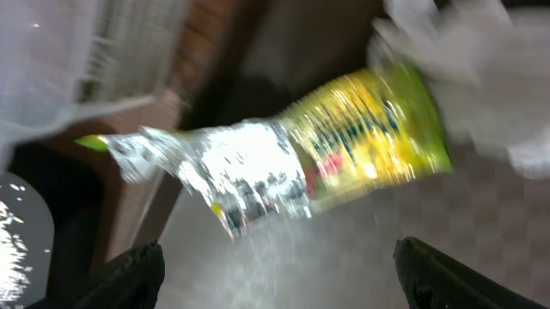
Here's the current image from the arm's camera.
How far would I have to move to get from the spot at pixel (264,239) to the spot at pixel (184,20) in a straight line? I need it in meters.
0.130

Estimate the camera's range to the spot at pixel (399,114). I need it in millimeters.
118

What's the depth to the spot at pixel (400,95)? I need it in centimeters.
11.3

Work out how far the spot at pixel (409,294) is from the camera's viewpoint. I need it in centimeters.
8.7

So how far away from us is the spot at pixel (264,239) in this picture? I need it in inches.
6.8

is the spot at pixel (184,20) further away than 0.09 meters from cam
Yes

